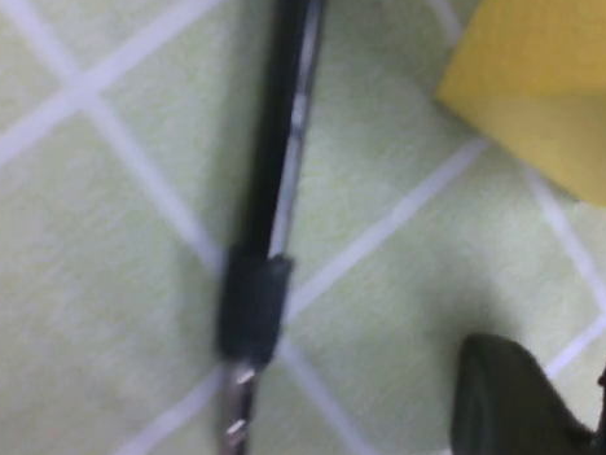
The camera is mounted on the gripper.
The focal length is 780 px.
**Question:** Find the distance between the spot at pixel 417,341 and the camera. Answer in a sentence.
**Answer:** Its depth is about 12.8 cm.

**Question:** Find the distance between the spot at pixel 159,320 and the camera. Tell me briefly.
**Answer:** Depth: 10.9 cm.

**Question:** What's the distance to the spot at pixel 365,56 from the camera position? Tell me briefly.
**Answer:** Around 11.4 cm.

